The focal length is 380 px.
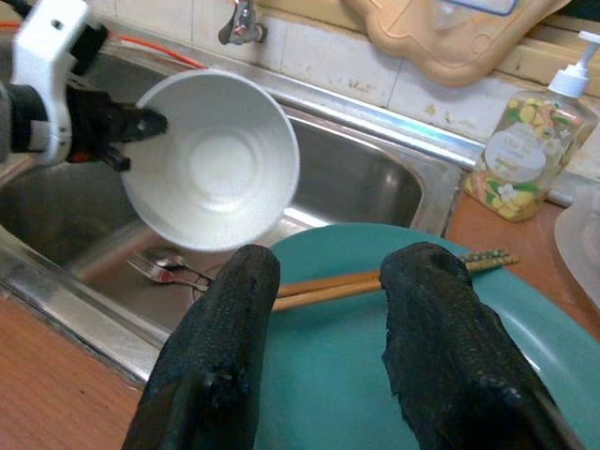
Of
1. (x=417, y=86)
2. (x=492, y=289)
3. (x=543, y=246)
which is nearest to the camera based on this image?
(x=492, y=289)

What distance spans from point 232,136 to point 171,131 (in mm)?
63

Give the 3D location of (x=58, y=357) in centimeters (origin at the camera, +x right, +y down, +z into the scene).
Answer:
(-12.6, 7.2, 19.6)

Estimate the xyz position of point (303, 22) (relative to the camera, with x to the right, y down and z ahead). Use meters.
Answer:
(0.007, -0.299, 0.567)

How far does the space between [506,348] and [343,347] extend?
6.21 inches

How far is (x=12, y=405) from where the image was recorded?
17.4 centimetres

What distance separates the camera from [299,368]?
192mm

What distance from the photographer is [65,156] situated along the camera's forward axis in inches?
11.50

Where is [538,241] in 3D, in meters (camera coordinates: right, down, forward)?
(0.248, 0.022, 0.384)

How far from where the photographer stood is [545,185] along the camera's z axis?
383mm

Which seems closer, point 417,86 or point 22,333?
point 22,333

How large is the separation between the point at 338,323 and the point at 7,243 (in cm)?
23.2

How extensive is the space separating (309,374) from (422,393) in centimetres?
13.1

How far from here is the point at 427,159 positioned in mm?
487

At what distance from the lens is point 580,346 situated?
222 mm

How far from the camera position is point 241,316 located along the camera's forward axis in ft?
0.225

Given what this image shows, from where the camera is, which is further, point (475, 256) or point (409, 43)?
point (409, 43)

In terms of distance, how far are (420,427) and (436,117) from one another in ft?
1.723

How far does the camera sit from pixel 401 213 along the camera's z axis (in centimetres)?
44.3

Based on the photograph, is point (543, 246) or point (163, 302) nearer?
point (543, 246)

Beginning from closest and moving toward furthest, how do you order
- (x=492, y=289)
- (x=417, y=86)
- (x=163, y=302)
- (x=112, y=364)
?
(x=112, y=364), (x=492, y=289), (x=163, y=302), (x=417, y=86)

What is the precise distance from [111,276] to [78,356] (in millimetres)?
287

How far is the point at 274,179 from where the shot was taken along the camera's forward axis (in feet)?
1.302
